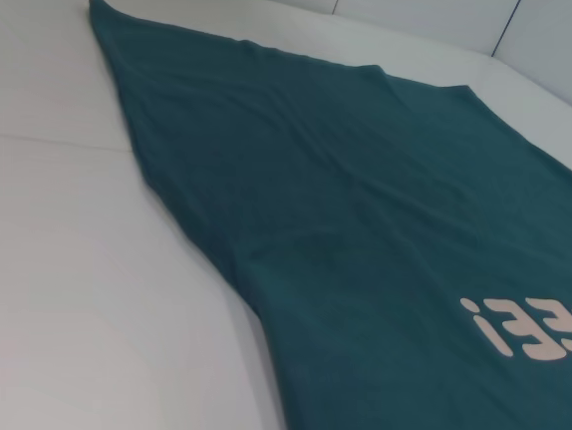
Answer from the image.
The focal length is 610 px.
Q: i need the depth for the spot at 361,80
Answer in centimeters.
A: 76.1
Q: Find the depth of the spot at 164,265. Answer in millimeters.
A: 328
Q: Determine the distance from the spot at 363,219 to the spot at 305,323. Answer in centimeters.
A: 14.8
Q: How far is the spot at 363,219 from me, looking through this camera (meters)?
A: 0.449
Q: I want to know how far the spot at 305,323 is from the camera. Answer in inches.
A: 12.6
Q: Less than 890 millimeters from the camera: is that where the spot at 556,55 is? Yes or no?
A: No.
